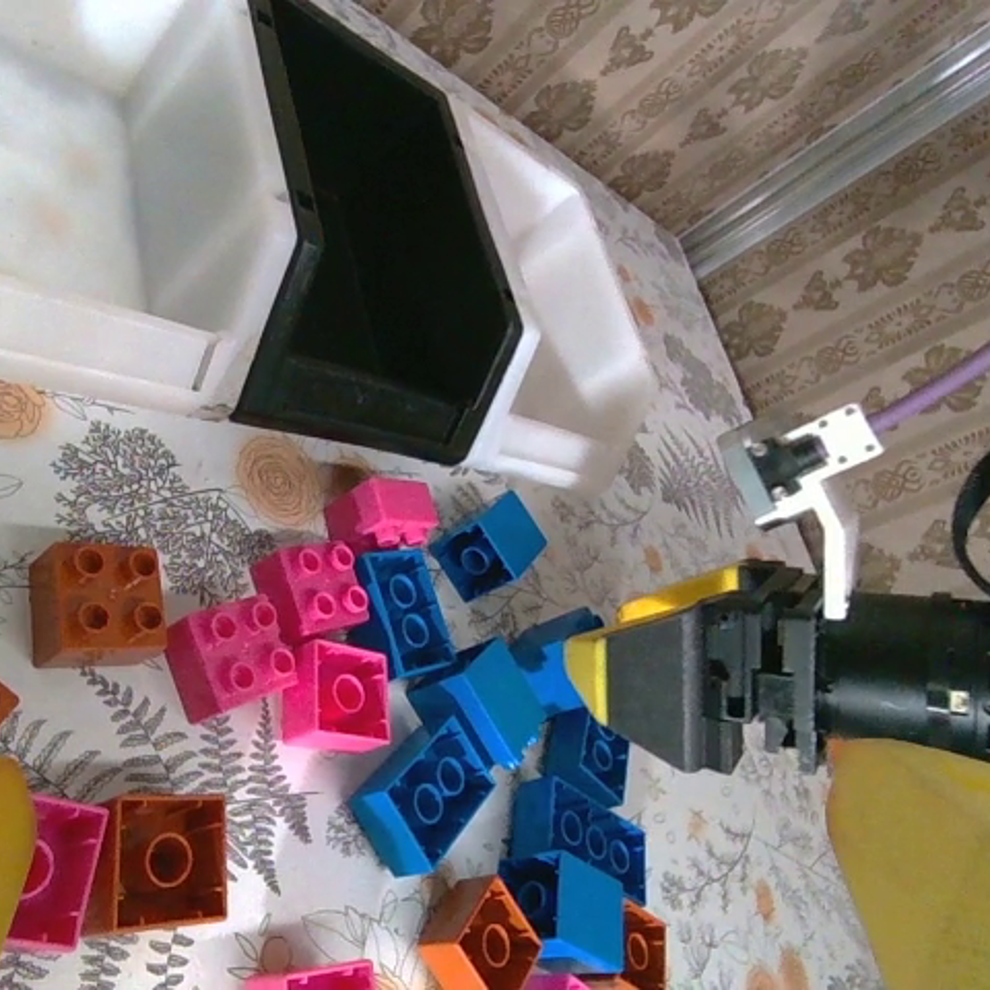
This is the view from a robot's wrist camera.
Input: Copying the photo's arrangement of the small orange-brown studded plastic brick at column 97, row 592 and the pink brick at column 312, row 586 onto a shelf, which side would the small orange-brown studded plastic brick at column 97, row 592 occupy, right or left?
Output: left
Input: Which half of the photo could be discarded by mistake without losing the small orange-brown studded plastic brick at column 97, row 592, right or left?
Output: right
